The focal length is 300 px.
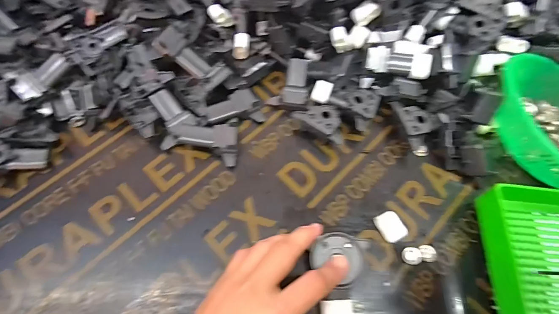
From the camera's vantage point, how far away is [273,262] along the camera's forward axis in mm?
228

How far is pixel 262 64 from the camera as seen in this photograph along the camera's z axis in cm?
34.2

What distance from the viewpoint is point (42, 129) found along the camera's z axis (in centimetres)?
30.3

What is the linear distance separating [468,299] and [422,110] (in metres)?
0.18

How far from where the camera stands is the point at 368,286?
0.879 ft

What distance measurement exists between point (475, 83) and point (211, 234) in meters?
0.32

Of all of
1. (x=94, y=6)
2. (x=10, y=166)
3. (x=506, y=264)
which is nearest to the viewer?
(x=506, y=264)

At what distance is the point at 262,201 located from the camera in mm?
300

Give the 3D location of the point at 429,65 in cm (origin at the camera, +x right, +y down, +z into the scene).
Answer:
(15.2, -9.3, 31.5)

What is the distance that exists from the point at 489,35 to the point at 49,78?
452 mm

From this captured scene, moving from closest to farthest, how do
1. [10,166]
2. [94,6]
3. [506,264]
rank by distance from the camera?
[506,264] → [10,166] → [94,6]

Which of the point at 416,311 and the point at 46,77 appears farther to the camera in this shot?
the point at 46,77

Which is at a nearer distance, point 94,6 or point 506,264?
point 506,264

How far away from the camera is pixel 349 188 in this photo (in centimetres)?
30.9

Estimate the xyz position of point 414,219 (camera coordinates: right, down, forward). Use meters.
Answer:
(0.129, 0.060, 0.293)

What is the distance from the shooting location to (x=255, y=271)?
0.728 ft

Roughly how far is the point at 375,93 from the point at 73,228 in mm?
329

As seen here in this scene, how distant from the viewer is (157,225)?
0.28 m

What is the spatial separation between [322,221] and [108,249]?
0.655 feet

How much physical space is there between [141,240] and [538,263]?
1.169 ft

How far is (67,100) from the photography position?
12.74 inches

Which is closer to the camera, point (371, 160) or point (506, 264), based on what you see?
point (506, 264)

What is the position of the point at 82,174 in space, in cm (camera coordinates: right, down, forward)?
(-20.0, 1.8, 30.2)
